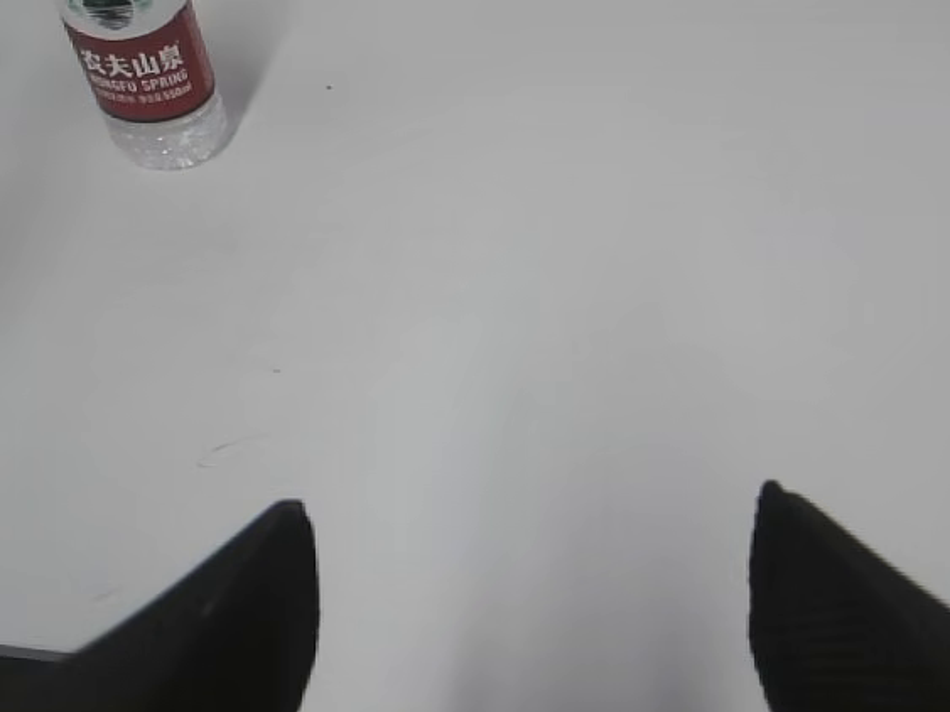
Tell me whether the red bottle label is above or below the gripper axis in the wrist view, and how far. -> Up 3.7 centimetres.
Relative to the TCP, is the red bottle label off to the right? (Y/N) -> N.
Would moving the gripper 70 centimetres in its pointing direction leave it still before the red bottle label? (Y/N) -> N.
